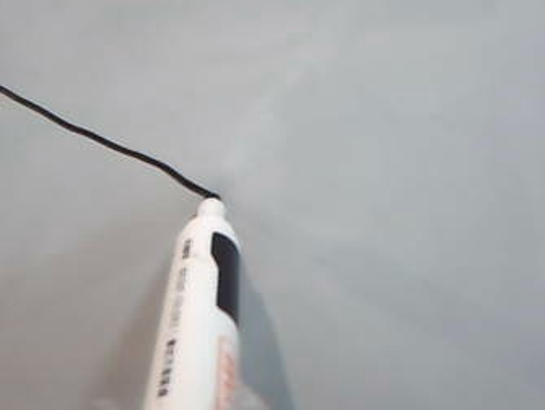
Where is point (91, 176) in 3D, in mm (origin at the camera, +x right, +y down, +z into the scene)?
(-50, -8, 201)

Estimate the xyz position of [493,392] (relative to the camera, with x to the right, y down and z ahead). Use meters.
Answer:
(0.058, 0.049, 0.202)

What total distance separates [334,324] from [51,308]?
0.09 m

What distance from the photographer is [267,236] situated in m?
0.20

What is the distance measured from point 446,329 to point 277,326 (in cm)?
4.5

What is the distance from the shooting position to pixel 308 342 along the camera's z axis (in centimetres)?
20.7

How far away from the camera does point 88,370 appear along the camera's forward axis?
0.23 meters

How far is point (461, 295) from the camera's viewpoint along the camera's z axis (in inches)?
7.60

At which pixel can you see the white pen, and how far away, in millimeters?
(189, 384), 113 millimeters

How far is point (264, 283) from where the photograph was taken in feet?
0.67

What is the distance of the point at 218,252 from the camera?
151 millimetres

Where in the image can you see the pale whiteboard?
(495, 85)

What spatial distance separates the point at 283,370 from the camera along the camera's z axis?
0.703 feet

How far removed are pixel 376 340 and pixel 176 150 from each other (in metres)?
0.07

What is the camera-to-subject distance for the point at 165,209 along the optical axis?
20.1cm

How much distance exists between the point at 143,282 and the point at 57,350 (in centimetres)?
4.3
